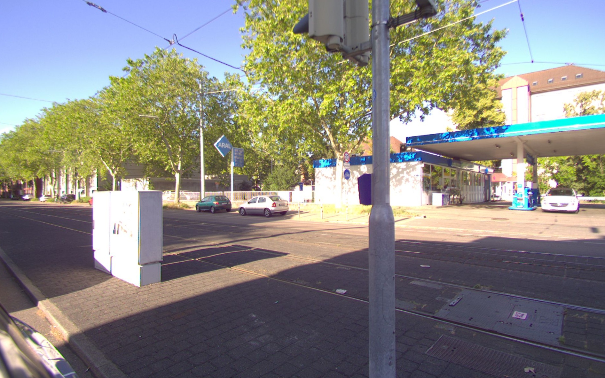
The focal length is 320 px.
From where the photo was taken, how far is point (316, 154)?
6255cm

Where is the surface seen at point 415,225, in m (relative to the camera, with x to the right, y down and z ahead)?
(5.36, 1.68, 15.22)

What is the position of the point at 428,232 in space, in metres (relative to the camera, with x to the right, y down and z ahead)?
(4.75, 1.59, 12.18)

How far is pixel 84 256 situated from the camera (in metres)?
6.91

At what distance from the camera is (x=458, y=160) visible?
102ft

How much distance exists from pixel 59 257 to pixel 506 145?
2673 cm

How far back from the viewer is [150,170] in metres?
69.2

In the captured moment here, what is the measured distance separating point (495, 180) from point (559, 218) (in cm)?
3761

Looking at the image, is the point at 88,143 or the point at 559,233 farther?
the point at 88,143

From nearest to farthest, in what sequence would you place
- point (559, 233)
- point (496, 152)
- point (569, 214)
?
1. point (559, 233)
2. point (569, 214)
3. point (496, 152)

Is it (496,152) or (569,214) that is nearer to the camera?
(569,214)

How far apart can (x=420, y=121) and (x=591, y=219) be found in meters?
9.85

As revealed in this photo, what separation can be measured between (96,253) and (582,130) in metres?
23.8

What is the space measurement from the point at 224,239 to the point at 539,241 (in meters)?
9.29

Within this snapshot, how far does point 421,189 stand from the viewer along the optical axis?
75.6ft

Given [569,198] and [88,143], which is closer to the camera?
[569,198]

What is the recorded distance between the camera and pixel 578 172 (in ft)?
145

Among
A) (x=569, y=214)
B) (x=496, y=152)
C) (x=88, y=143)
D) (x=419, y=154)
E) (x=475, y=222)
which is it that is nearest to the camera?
(x=475, y=222)

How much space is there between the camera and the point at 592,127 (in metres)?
17.0

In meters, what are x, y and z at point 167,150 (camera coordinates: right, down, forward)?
(-12.98, -3.57, 30.38)

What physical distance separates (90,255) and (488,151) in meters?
29.0

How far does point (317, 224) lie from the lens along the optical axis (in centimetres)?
1623

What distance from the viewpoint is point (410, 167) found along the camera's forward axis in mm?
23340
